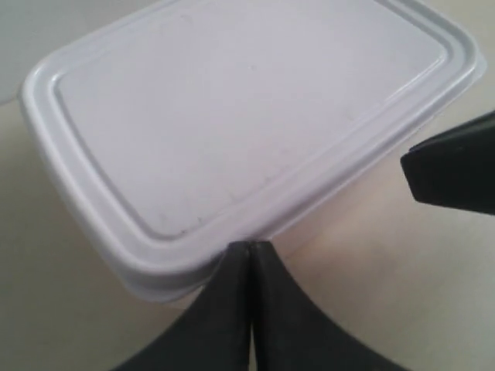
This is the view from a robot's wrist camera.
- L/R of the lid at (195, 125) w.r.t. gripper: left
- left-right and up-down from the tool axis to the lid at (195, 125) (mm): left 21; up 36
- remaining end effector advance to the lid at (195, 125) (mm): 42
